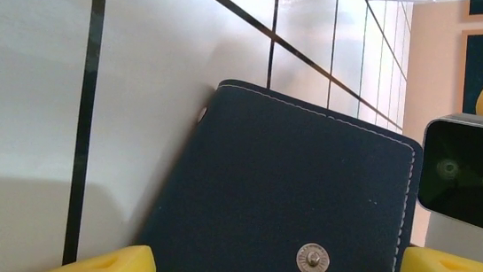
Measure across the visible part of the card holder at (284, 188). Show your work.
Real span ≈ 7.7 cm
Edges: (152, 207), (406, 246)
Span in the image = √((406 - 152)² + (246 - 207)²) = 257 px
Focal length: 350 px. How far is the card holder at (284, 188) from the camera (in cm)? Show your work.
Depth = focal length × real span / span in the image = 350 × 7.7 / 257 = 10.5 cm
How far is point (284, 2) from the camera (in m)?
0.191
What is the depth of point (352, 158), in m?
0.112
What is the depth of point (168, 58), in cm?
11.7
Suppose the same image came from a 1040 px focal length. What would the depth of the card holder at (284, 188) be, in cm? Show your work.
Depth = focal length × real span / span in the image = 1040 × 7.7 / 257 = 31.2 cm
